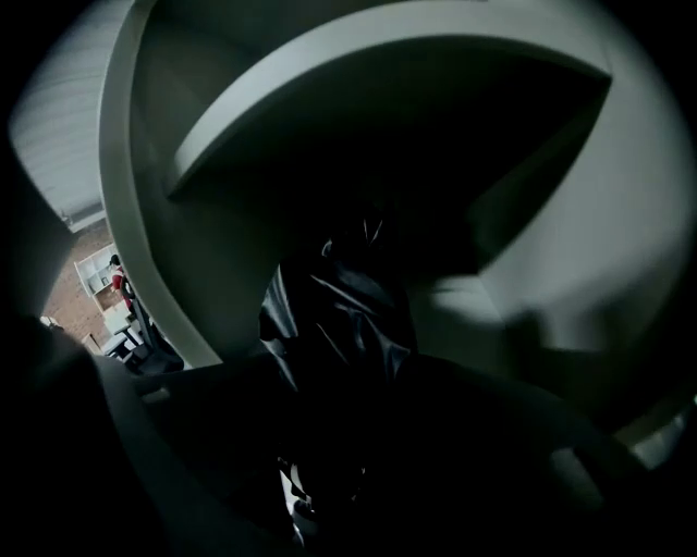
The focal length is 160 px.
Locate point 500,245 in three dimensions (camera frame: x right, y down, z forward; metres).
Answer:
(0.181, -0.034, 0.155)

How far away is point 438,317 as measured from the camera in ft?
0.608

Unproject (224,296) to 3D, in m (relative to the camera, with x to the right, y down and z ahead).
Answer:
(-0.108, 0.020, 0.123)

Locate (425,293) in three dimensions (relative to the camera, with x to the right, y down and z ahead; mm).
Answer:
(109, 27, 222)

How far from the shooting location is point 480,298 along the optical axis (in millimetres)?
184

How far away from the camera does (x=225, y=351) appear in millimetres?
121

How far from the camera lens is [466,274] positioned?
229mm

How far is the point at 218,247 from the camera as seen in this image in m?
0.118

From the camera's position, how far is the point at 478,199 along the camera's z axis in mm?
201

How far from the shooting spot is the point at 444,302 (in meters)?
0.198

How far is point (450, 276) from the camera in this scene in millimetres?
235

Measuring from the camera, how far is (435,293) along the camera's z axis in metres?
0.217
